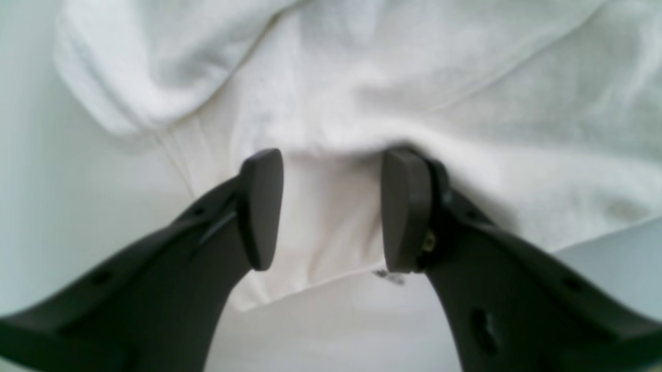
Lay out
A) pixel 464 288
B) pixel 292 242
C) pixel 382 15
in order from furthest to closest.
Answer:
pixel 292 242, pixel 382 15, pixel 464 288

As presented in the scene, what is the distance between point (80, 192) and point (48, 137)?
0.040 m

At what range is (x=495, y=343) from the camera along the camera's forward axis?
2.57 inches

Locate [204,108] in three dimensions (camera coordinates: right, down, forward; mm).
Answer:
(-63, -39, 143)

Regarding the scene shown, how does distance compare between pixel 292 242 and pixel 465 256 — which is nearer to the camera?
pixel 465 256

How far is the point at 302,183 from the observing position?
0.440 feet

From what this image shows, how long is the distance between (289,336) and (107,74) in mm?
176

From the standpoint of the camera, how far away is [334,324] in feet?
0.525

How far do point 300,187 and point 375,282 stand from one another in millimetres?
60

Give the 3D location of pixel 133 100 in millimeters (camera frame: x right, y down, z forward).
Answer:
(-100, -43, 145)

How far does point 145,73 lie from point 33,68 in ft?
0.304

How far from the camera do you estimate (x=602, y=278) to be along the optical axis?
0.345 ft

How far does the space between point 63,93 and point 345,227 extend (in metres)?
0.184

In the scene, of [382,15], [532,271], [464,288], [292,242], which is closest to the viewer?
[532,271]

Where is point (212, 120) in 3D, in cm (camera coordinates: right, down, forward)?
(-5.9, -3.3, 14.3)

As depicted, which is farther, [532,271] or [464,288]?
[464,288]

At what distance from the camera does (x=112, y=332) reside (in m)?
0.052

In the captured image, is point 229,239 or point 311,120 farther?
point 311,120

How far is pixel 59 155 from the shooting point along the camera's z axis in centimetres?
19.1

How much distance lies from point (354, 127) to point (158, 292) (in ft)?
0.285

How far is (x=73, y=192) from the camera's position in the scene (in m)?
0.199

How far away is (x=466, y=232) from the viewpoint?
0.244 feet

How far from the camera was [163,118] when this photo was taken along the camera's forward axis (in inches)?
5.73
